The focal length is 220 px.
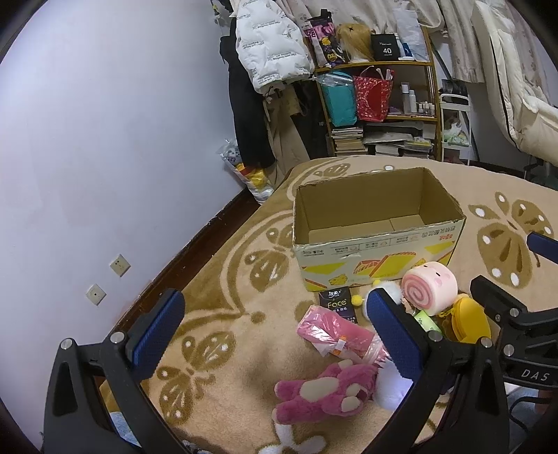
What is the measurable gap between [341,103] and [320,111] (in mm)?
216

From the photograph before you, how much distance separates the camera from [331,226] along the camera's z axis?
419mm

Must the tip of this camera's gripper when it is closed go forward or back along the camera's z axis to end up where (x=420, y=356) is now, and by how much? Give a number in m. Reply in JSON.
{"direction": "back", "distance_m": 0.078}

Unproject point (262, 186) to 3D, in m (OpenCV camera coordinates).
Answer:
(-0.089, -0.264, 1.348)

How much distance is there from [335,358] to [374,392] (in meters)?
0.08

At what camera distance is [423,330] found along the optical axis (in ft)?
0.21

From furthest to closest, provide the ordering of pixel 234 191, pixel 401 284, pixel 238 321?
pixel 234 191, pixel 238 321, pixel 401 284

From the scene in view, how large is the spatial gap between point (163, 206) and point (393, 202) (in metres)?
1.08

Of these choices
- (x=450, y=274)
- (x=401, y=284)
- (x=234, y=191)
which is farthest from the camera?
(x=234, y=191)

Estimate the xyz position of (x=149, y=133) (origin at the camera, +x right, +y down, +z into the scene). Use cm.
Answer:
(-65.5, -48.8, 89.1)

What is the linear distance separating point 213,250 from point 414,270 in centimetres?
124.2

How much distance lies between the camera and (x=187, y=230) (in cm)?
120.0

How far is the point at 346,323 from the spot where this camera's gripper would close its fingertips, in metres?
0.17

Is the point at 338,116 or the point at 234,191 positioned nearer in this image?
the point at 338,116

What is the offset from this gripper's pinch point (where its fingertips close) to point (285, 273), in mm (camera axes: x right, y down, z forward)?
(16, 45, 246)

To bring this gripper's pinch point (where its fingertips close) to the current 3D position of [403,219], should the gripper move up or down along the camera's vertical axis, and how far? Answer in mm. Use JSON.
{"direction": "up", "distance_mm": 53}

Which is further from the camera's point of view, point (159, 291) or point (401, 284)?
point (159, 291)

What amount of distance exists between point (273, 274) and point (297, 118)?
1103mm

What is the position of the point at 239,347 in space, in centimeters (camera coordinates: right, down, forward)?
(-5.5, 17.7, 28.2)

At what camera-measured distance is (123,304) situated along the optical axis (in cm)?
87.8

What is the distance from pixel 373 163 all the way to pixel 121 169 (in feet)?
3.53

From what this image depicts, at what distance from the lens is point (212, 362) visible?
26.7 cm

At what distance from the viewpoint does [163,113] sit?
0.92 meters

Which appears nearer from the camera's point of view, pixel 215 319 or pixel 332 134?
pixel 215 319

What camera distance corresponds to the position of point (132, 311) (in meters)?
0.91

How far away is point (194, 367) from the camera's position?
0.27m

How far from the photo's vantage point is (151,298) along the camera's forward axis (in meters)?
1.00
